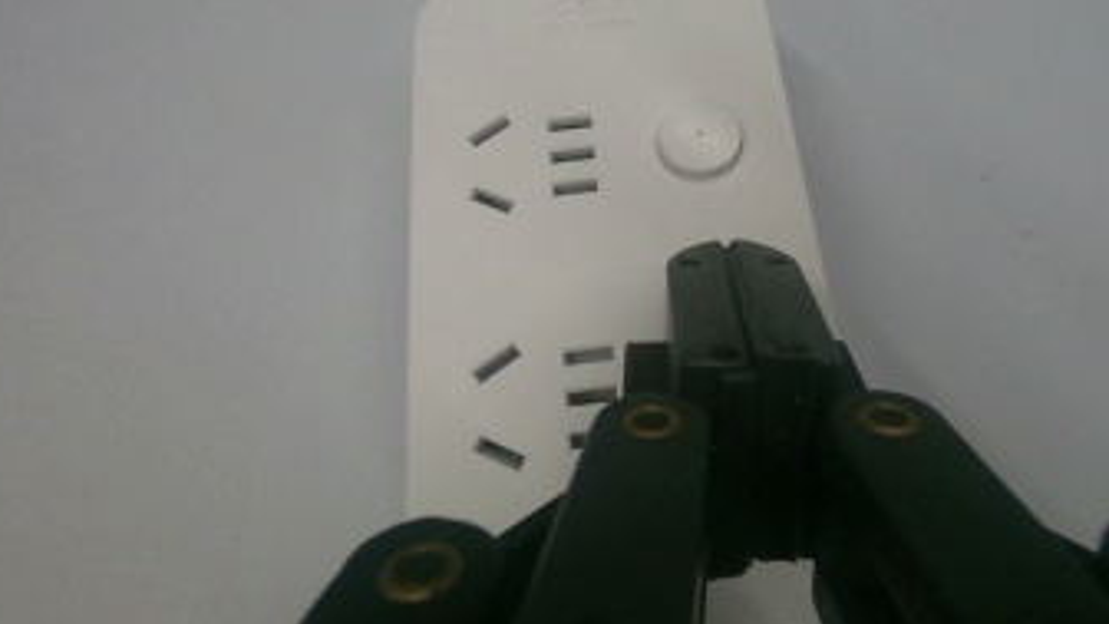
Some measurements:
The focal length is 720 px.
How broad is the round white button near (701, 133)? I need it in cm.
It measures about 1.4 centimeters.
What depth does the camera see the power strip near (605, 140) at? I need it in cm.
About 12.3 centimeters from the camera.
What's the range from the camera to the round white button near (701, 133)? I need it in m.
The round white button near (701, 133) sits about 0.122 meters away.
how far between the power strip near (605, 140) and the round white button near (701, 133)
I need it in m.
Just about 0.016 meters.
